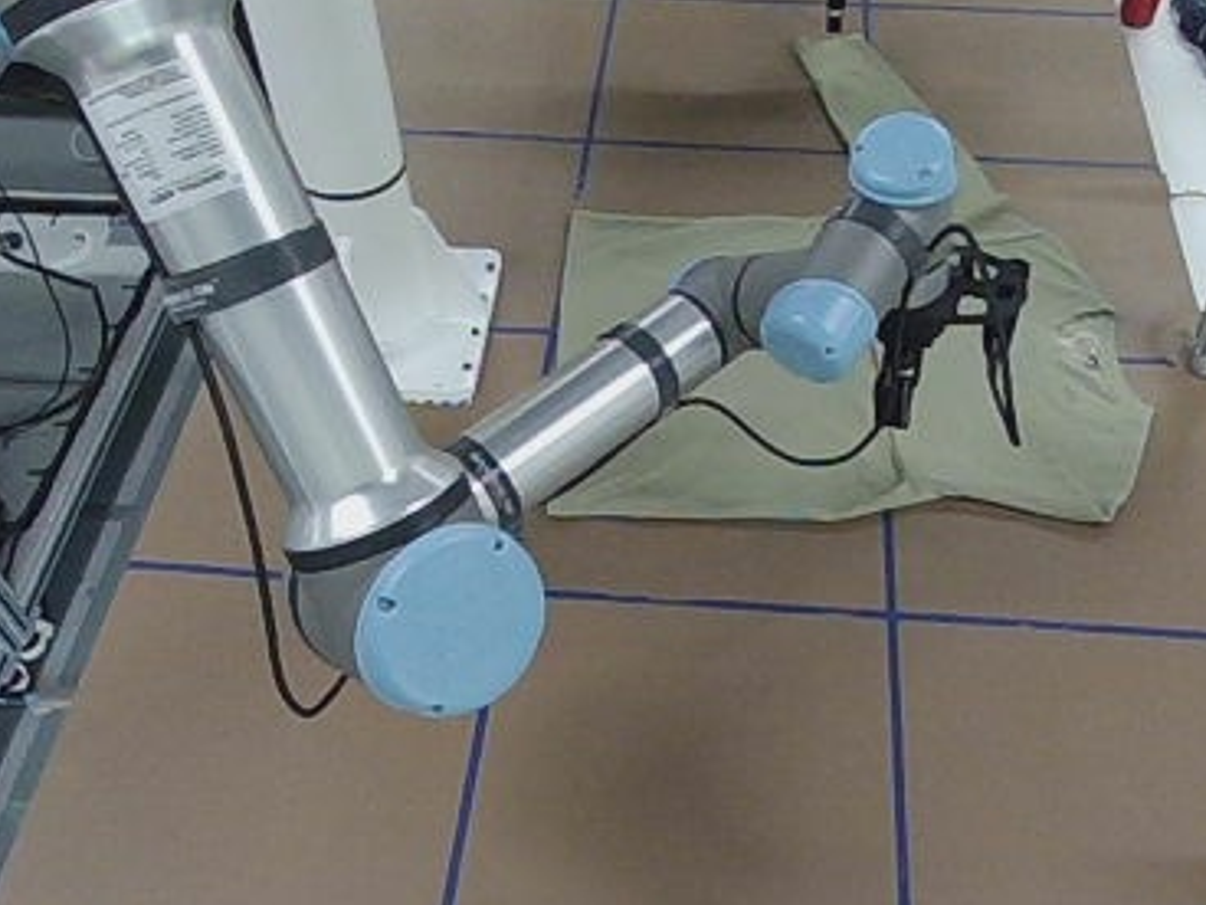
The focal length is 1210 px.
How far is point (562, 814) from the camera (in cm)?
110.9
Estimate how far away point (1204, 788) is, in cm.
112.2
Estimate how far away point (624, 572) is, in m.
1.270
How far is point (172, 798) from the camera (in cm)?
111.8
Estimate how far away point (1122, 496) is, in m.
1.329
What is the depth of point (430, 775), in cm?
113.1
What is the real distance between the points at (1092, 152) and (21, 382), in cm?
206.2
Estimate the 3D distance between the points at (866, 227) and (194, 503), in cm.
80.2
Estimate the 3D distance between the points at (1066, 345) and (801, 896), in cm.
79.3
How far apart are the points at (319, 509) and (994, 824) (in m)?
0.698
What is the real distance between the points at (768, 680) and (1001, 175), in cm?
90.8
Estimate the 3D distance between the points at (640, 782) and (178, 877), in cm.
41.9
